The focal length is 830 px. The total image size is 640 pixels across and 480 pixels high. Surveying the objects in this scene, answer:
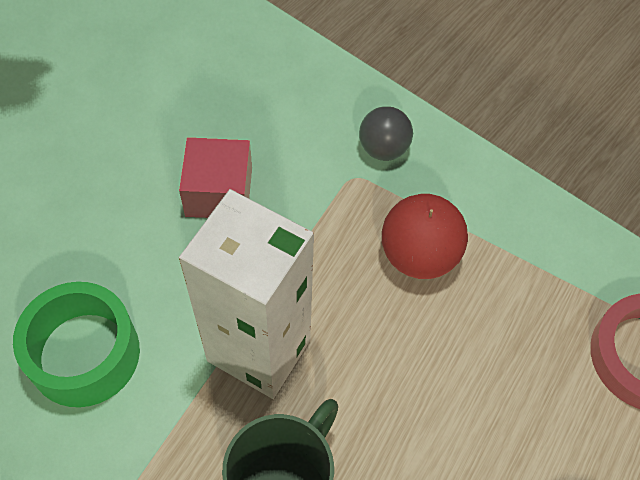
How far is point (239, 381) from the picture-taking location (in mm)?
734

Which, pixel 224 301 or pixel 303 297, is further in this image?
pixel 303 297

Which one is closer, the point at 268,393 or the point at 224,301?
the point at 224,301

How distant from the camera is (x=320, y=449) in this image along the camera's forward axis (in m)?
0.631

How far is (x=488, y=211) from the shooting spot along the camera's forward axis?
0.825 meters

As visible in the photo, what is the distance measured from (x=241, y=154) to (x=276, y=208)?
0.216 feet

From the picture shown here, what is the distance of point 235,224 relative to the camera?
1.895 ft

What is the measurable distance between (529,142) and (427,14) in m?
0.416

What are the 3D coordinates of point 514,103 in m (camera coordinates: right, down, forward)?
(0.432, -0.303, 1.849)

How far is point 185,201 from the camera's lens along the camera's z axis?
78.9 centimetres

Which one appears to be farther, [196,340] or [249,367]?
[196,340]

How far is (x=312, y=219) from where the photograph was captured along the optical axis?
81.6 centimetres

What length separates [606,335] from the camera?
29.03 inches

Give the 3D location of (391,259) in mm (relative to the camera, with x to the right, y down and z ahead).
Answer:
(65, 18, 755)

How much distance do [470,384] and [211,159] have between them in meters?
0.317

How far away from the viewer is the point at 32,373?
2.246 feet

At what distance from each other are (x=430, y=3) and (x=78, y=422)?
1537mm

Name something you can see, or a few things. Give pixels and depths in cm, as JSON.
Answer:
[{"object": "mug", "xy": [283, 448], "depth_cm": 69.2}]
